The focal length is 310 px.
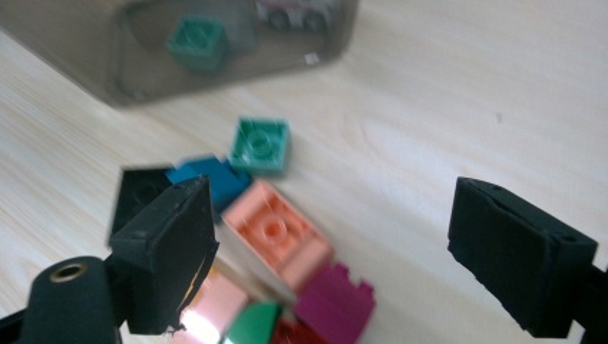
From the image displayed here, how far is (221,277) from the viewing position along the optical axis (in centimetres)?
15.1

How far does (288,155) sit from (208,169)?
0.054m

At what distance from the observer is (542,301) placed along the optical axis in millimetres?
64

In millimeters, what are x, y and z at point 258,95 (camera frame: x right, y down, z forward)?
(-33, -57, 232)

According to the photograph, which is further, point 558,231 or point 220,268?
point 220,268

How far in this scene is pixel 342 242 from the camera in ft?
0.609

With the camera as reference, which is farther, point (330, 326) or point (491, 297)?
point (491, 297)

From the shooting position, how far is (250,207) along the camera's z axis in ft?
0.572

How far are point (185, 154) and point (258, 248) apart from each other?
0.092 metres

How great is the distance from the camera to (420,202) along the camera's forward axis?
193 millimetres

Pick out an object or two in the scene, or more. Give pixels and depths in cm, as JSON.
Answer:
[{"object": "teal brick", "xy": [260, 145], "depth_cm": 19.6}, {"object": "black brick", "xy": [136, 189], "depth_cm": 18.3}, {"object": "magenta brick", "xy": [334, 304], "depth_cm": 14.2}, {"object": "salmon brick", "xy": [277, 237], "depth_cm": 16.8}]

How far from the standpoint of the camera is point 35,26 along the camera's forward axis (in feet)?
0.506

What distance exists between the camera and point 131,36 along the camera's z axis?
0.195m

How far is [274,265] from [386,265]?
0.065m

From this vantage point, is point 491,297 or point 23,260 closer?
point 491,297

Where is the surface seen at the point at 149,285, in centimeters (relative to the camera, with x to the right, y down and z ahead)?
(-3.2, 2.4, 6.4)

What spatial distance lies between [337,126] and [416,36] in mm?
105

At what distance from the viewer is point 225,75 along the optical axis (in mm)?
228
